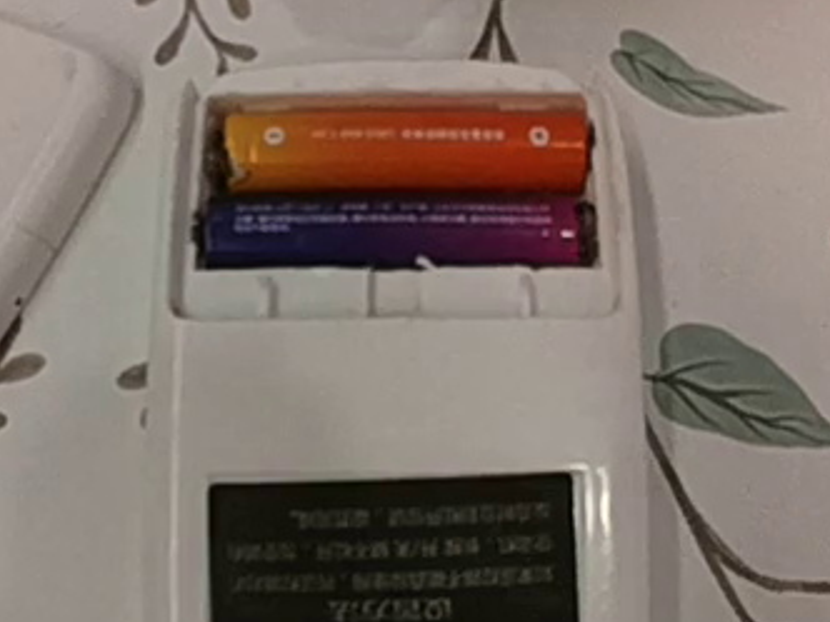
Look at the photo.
Input: Estimate the distance from the camera to the black label.
A) 49 mm
B) 83 mm
Output: B
Input: Can you estimate how far the black label seen at 421,563 is from the orange-red battery seen at 421,151?
A) 21 mm
B) 31 mm
C) 67 mm
D) 45 mm
Output: D
Input: Determine the length of the orange-red battery.
A) 77 mm
B) 42 mm
Output: B
